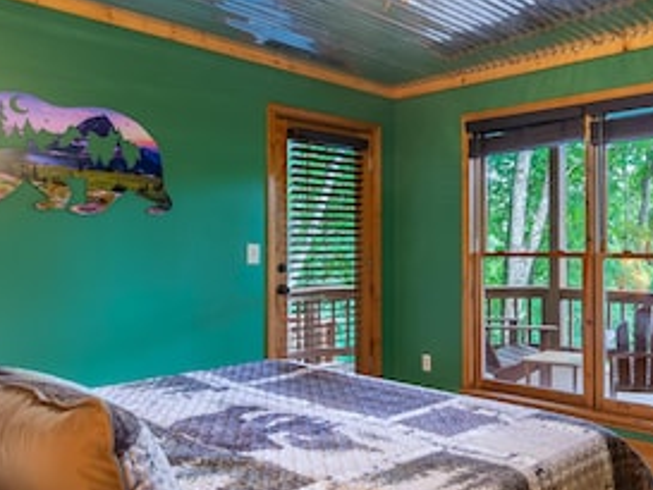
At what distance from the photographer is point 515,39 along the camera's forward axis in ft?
12.2

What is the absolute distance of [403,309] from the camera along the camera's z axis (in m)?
5.05

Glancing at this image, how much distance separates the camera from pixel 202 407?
8.38ft

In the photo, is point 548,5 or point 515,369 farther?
point 515,369

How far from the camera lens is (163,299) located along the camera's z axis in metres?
4.02

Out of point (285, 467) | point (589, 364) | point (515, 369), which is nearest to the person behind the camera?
point (285, 467)

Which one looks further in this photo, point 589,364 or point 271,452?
point 589,364

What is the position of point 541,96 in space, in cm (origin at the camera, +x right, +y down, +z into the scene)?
(149, -103, 402)

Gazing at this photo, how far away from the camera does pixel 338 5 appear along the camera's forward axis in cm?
343

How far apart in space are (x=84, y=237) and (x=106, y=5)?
126cm

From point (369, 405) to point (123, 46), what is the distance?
2.58 metres

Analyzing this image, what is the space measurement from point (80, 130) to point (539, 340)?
3149 mm

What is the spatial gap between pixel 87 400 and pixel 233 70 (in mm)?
3332

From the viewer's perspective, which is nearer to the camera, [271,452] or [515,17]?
[271,452]

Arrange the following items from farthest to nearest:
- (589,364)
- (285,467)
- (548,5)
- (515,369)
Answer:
(515,369) > (589,364) > (548,5) > (285,467)

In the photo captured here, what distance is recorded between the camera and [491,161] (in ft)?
14.8

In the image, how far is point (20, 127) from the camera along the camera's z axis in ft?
11.9

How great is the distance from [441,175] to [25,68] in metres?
2.61

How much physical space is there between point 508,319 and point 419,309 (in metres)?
0.74

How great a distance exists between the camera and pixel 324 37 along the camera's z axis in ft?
13.0

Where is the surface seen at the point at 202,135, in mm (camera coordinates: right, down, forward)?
(-683, -681, 4152)

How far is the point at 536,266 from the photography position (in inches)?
168

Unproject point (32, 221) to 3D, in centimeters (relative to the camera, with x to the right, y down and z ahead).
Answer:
(-138, -13, 365)
